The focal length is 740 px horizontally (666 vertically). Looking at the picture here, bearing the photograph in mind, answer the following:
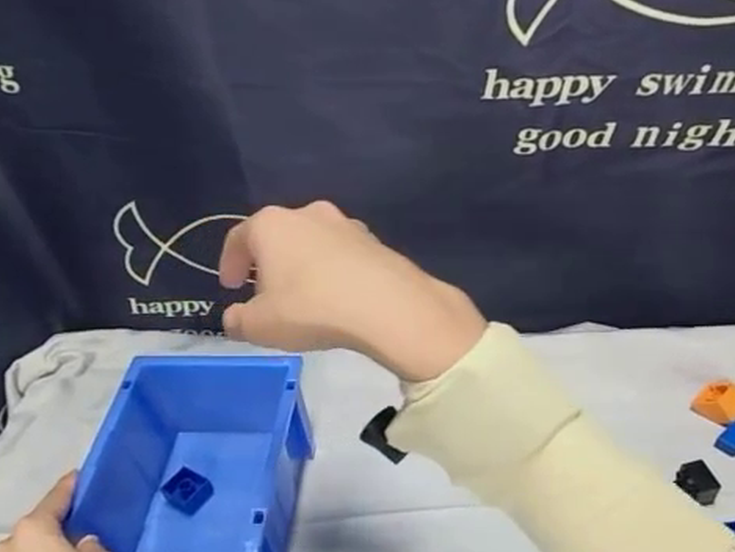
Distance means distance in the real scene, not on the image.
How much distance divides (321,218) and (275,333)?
70 millimetres

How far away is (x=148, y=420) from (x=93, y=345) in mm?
204

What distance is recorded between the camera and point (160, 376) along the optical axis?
0.667 meters

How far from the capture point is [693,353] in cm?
68.2

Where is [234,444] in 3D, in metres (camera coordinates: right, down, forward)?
(-0.122, 0.172, 0.667)

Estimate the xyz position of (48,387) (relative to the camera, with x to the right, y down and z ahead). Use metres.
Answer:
(-0.332, 0.129, 0.769)

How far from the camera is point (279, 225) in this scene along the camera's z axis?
368 mm

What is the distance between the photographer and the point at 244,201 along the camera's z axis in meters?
0.661

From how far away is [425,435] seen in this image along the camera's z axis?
1.091 feet

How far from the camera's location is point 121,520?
598 mm

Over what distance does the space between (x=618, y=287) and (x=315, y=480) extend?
36.5 cm

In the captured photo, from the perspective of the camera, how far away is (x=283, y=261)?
0.355 m

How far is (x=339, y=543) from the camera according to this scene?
0.588 meters

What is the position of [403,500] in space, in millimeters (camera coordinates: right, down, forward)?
(30, 213, 611)

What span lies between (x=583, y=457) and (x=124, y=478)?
0.438m

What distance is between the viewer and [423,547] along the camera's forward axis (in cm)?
57.5
